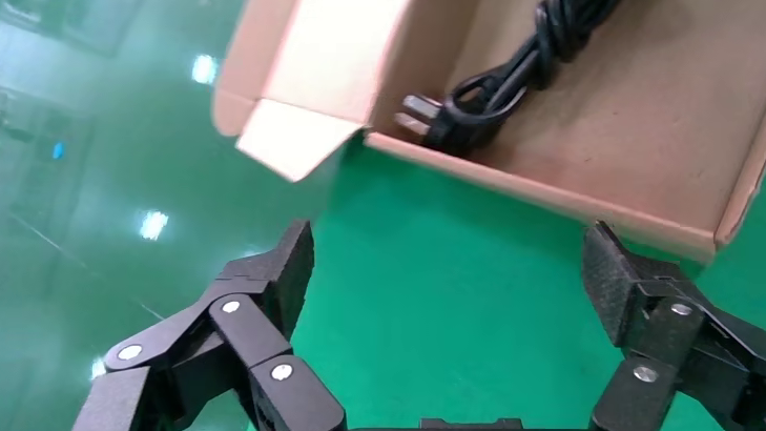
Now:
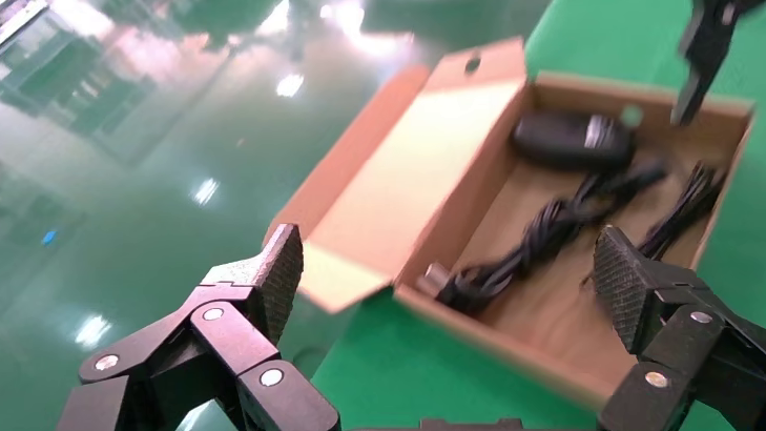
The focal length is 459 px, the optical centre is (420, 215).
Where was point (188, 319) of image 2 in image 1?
on the gripper
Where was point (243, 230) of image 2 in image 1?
hidden
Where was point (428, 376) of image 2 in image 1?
[435, 238]
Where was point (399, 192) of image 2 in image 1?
[355, 0]
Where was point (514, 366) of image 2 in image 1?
[544, 208]
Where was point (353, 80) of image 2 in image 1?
out of view
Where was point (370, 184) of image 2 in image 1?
[320, 0]
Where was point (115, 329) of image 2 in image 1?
hidden
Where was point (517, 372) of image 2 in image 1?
[549, 215]
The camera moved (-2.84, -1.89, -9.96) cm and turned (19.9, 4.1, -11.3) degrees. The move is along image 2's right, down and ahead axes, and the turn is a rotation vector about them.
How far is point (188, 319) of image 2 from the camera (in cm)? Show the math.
Match in image 1: it moves with the camera, so can't triangulate
Depth ≈ 10.8 cm
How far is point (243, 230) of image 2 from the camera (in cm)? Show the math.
Match in image 1: hidden, so can't triangulate
Depth ≈ 153.3 cm
